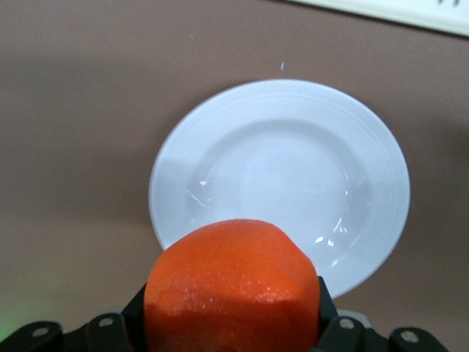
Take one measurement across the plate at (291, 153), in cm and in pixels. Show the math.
Real span ≈ 21.1 cm
Edges: (163, 144), (407, 213)
Apparent span = √((407 - 163)² + (213 - 144)²) = 254 px
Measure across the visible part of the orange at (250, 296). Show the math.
Real span ≈ 6.7 cm
Edges: (144, 296), (319, 296)
Apparent span = 319 - 144 = 175 px
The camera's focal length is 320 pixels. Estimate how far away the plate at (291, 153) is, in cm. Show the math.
Distance = focal length × real span / apparent span = 320 × 21.1 / 254 = 26.6 cm
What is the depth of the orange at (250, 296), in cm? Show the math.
Distance = focal length × real span / apparent span = 320 × 6.7 / 175 = 12.3 cm
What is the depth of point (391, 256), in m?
0.33
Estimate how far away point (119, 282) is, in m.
0.35
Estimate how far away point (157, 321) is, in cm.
11.6
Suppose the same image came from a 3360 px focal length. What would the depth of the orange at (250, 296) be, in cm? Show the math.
Distance = focal length × real span / apparent span = 3360 × 6.7 / 175 = 128.6 cm
